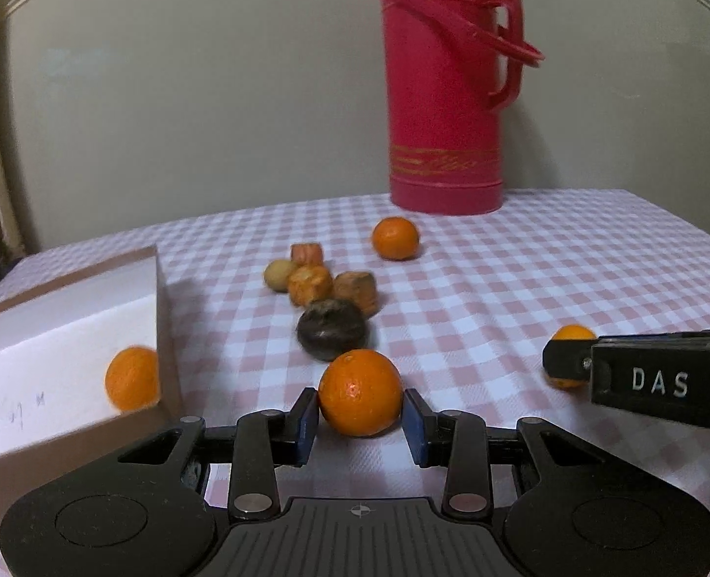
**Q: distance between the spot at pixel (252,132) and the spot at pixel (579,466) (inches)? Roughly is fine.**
22

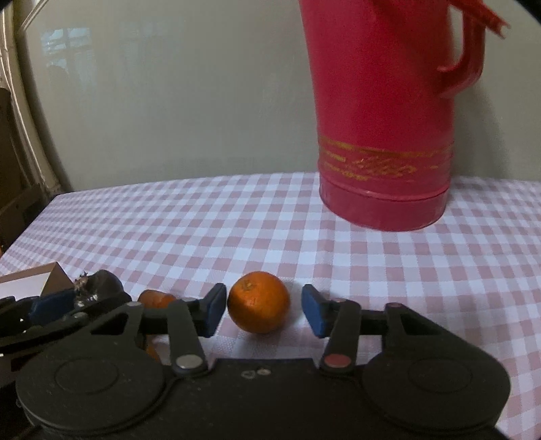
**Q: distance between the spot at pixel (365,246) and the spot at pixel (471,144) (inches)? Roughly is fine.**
10

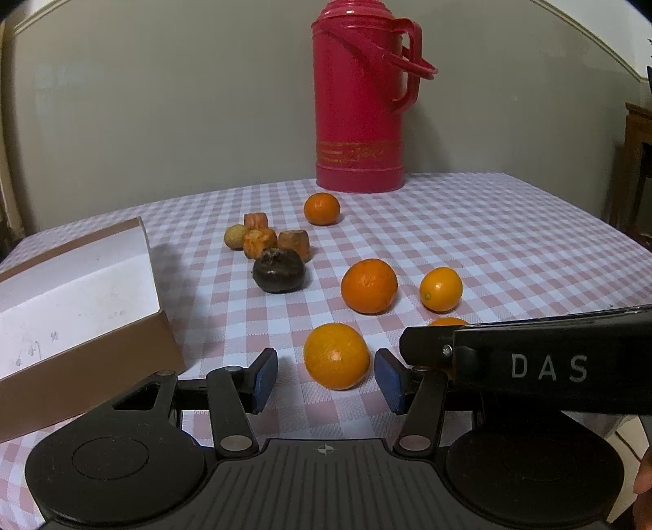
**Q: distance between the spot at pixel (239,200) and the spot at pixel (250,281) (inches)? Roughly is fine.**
10

